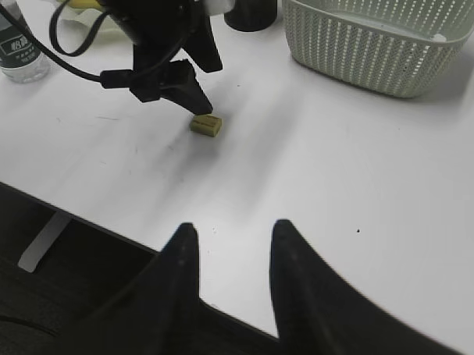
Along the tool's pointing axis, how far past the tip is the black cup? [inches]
17.5
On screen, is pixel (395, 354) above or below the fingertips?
below
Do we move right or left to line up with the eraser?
left
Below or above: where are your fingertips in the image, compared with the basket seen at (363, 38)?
below
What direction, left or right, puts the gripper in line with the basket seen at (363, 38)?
right
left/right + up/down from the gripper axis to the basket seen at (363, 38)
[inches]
5.3 to the right; 1.4 up
